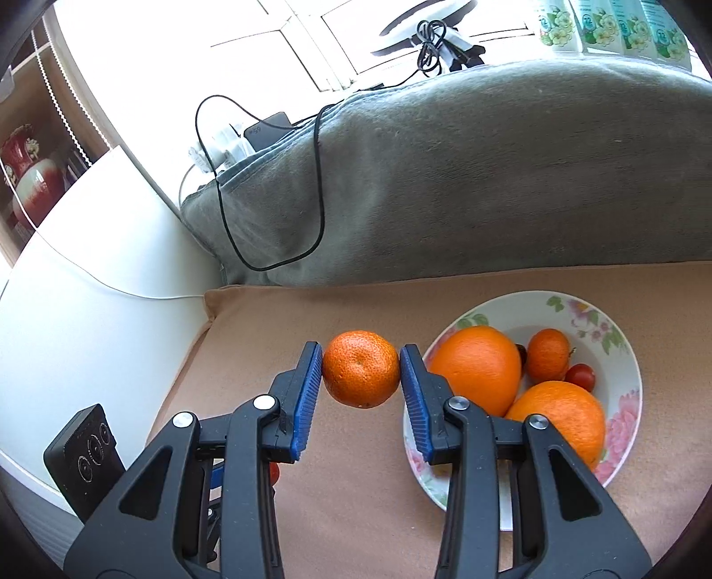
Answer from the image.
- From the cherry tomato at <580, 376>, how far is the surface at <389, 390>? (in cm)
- 13.8 cm
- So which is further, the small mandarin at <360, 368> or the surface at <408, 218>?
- The surface at <408, 218>
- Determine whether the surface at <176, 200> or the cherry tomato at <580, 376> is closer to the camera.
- The cherry tomato at <580, 376>
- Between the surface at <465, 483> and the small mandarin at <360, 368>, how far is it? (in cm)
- 7.1 cm
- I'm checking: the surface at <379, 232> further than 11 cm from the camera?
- Yes
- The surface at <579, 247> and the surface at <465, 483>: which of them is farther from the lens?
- The surface at <579, 247>
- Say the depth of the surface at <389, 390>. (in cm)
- 11.4 cm
